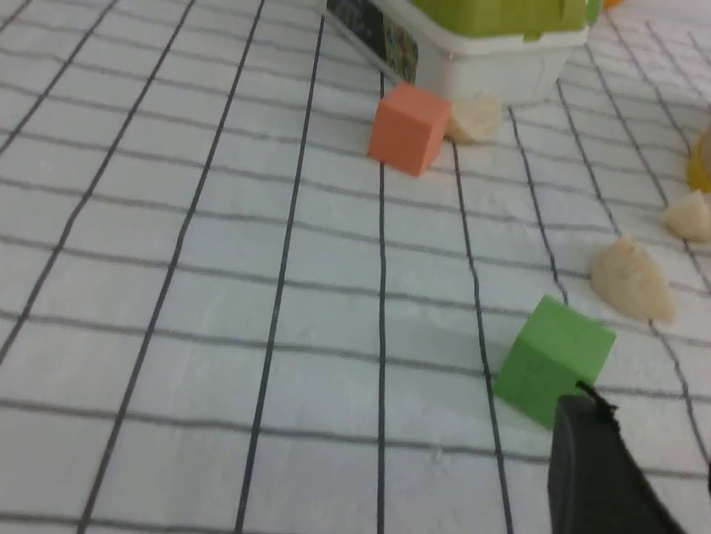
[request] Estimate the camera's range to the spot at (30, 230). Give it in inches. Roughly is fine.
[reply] I'd say 12in.
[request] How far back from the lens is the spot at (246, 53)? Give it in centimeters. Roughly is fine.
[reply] Maybe 47cm.
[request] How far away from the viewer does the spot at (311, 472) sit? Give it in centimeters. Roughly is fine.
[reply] Approximately 24cm.
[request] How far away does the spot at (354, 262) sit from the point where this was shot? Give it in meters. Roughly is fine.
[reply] Somewhere near 0.33m.
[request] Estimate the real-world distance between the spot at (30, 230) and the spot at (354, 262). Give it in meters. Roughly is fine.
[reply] I get 0.14m.
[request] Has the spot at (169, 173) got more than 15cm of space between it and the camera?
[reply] yes
